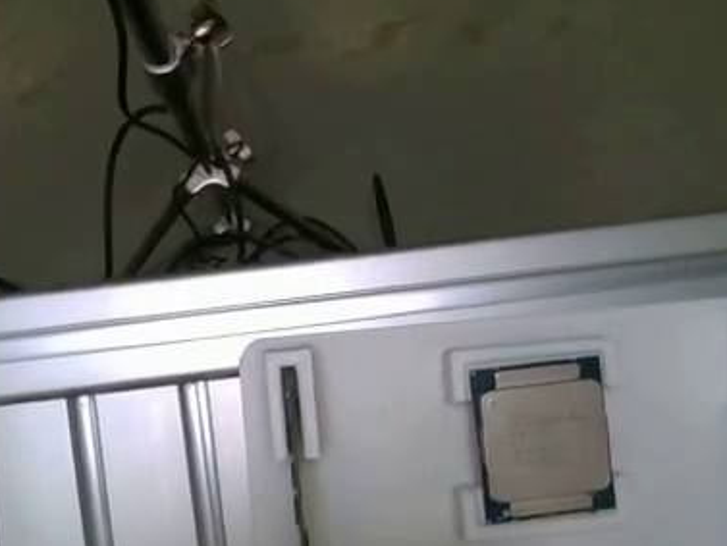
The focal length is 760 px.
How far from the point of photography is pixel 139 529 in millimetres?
260

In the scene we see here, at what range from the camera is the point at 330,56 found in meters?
1.174

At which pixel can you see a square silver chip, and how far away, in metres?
(540,440), 0.252 metres

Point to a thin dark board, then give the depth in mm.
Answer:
(299,516), 241 mm

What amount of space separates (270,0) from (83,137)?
348 mm

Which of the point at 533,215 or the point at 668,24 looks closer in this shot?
the point at 533,215

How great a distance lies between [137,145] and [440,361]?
95.9 cm

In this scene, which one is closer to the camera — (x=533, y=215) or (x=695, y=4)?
(x=533, y=215)

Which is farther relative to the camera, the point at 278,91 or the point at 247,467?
the point at 278,91

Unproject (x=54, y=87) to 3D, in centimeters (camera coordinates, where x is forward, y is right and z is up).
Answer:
(112.9, -46.0, 27.5)

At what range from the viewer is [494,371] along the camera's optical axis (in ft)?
0.836

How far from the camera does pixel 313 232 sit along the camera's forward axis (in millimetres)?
931

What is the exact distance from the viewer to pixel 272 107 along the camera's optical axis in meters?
1.152

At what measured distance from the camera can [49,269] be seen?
108.5cm

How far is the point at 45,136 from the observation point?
1.116 meters

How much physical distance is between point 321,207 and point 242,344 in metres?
0.873

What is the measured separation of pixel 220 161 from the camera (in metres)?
0.736

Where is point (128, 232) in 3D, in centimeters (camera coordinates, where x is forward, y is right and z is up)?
(110.5, -34.6, 5.9)

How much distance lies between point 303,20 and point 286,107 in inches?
5.42
